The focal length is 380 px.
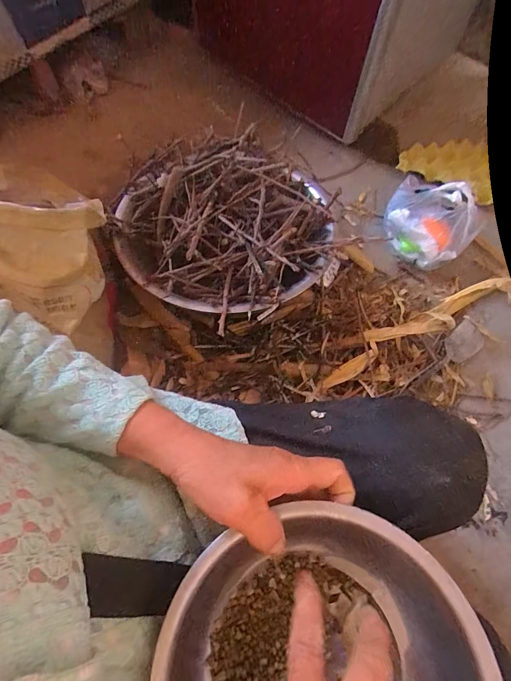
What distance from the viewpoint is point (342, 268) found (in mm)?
817

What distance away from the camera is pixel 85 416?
0.899 feet

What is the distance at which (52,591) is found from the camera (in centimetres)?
18.7

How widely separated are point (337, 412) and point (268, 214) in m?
0.481

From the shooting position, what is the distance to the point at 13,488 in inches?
8.07

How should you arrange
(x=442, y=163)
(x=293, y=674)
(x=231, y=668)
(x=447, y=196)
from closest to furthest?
(x=293, y=674), (x=231, y=668), (x=447, y=196), (x=442, y=163)

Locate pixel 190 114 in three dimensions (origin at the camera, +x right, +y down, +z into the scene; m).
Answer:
(-0.164, -0.567, 0.942)

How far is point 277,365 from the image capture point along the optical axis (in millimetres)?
699

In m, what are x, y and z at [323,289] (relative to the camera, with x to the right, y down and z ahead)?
(0.140, -0.104, 0.772)

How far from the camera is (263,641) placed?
0.277 meters

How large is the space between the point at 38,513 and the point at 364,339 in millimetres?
624

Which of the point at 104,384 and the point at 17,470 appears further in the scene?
the point at 104,384

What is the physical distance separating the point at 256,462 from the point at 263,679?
158mm

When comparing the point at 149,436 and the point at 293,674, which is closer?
the point at 293,674

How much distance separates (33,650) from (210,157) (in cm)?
68.4

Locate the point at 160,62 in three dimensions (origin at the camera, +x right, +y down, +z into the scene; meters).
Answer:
(-0.206, -0.603, 0.815)

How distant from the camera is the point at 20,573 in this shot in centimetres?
18.0

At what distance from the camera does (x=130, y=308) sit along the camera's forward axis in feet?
2.434

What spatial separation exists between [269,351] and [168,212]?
320 mm

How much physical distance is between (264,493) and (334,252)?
0.478 m

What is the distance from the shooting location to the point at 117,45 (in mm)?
772

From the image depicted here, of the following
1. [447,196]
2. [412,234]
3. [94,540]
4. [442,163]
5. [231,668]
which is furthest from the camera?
[442,163]

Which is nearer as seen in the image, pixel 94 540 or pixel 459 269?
pixel 94 540
